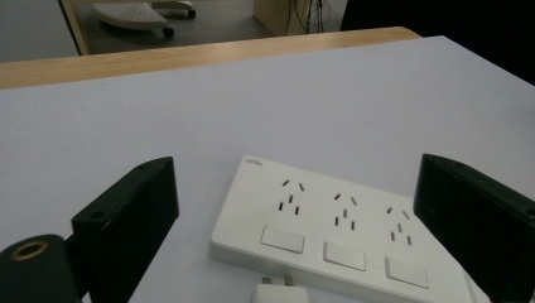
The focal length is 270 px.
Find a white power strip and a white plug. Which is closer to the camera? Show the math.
White power strip: at (311, 226), depth ~ 20.2 cm
White plug: at (274, 291), depth ~ 16.0 cm
Depths: 16.0 < 20.2
Answer: white plug
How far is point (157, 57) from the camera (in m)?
0.405
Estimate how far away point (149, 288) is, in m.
0.179
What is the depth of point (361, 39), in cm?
56.3
